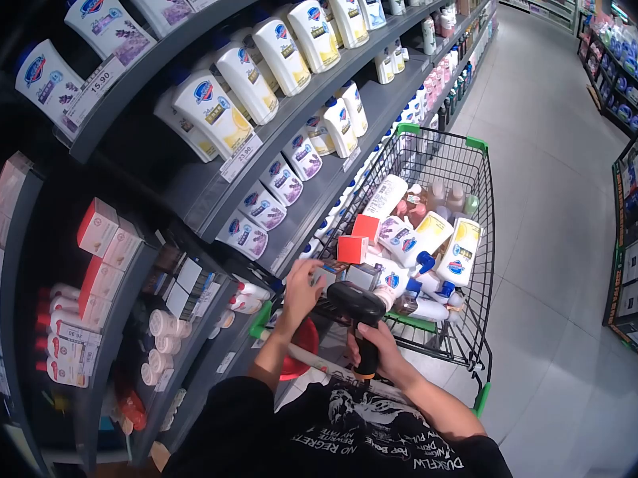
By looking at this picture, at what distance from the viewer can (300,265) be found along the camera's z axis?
49.8cm

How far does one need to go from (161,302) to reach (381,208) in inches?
27.14

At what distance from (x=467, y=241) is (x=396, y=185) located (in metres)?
0.29

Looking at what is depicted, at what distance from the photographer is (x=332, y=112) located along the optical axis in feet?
2.08

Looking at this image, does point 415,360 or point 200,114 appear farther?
point 415,360

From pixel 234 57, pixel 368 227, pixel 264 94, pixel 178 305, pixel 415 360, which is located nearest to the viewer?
pixel 234 57

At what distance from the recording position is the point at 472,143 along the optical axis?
0.70 metres

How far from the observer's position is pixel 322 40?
44.2 cm

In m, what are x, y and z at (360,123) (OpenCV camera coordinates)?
(0.139, -0.397, 0.763)

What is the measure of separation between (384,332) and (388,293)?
0.918 ft

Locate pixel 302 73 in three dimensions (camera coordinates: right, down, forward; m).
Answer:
(-0.042, -0.384, 0.474)

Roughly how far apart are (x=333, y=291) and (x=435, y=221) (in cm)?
43.9

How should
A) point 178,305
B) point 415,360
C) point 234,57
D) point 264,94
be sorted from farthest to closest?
point 415,360, point 178,305, point 264,94, point 234,57

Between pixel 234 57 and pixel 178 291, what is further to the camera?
pixel 178 291

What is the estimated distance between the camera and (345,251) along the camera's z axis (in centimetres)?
65.3

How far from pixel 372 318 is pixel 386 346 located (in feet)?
0.16

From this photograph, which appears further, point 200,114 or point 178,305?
point 178,305

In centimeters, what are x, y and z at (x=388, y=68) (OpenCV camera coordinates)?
(28.3, -72.7, 82.6)

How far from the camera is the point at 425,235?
64.7 centimetres

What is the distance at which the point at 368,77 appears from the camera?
89.0 cm

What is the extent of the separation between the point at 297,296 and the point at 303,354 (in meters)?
0.12

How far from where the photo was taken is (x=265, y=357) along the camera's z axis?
402 millimetres

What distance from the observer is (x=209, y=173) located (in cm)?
49.2
